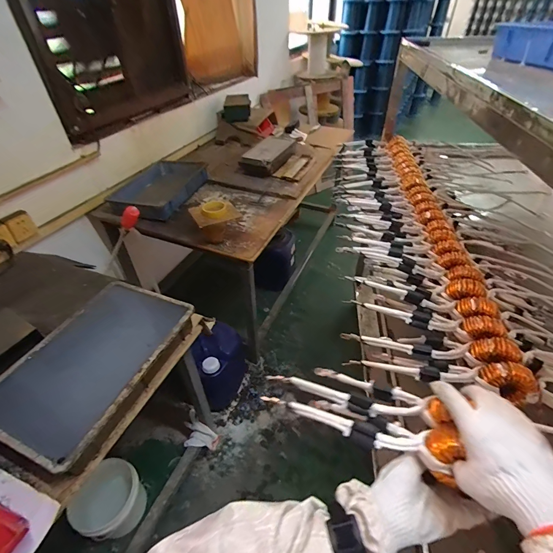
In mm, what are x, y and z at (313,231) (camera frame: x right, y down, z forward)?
(318, -391, 2745)

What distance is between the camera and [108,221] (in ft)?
4.499

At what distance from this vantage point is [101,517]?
1.101 metres

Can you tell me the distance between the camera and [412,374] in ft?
1.796

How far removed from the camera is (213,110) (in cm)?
209.1

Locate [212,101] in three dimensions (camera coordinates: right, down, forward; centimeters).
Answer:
(-42.1, -114.8, 206.5)

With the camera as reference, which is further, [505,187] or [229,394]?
[229,394]

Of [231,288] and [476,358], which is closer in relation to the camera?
[476,358]

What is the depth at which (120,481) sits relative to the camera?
1.162 metres

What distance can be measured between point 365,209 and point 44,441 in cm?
110.5

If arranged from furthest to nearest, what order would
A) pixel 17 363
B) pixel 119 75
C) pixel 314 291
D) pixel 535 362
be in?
pixel 314 291 > pixel 119 75 > pixel 17 363 > pixel 535 362

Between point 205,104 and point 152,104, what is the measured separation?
477 mm

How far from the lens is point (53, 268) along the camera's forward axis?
113.5 cm

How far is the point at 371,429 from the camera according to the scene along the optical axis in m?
0.403

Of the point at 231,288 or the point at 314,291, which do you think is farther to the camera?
the point at 314,291

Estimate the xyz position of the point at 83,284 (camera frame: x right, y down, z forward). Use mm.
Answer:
(-663, 27, 1084)

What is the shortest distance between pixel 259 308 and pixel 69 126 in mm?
1355

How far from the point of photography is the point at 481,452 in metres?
0.325

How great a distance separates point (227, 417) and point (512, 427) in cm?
139.9

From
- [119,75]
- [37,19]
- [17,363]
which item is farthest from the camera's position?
[119,75]

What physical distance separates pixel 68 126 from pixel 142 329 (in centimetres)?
90.3

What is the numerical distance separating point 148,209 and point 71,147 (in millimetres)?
383

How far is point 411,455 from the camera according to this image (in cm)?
40.1
